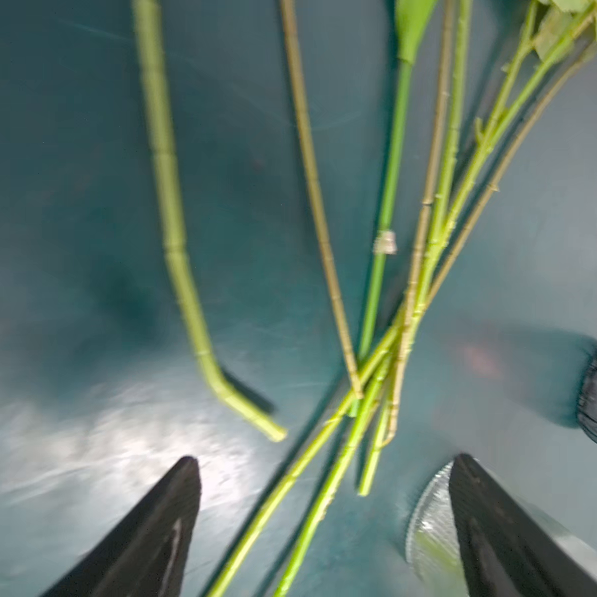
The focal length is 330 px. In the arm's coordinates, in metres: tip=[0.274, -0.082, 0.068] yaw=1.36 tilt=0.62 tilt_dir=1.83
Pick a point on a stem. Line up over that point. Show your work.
Stem: pixel (141, 19)
Spot straight below the gripper: (250, 390)
Offset right in the image ~ -0.030 m
Offset up in the image ~ 0.124 m
Image right, in the arm's axes = (cos(yaw), sin(yaw)) = (cos(1.36), sin(1.36)) = (0.209, 0.978)
Image up, in the arm's axes = (-sin(yaw), cos(yaw)) = (-0.978, 0.209)
Move = offset right * image right + offset up * image up = -0.030 * (0.209, 0.978) + 0.124 * (-0.978, 0.209) = (-0.128, -0.003) m
Goal = tip + move = (0.274, -0.082) + (-0.128, -0.003) = (0.146, -0.085) m
Length of the move = sqrt((-0.128)**2 + (-0.003)**2) = 0.128 m
Lined up before the move (within 0.02 m)? 0.128 >= 0.02, so no
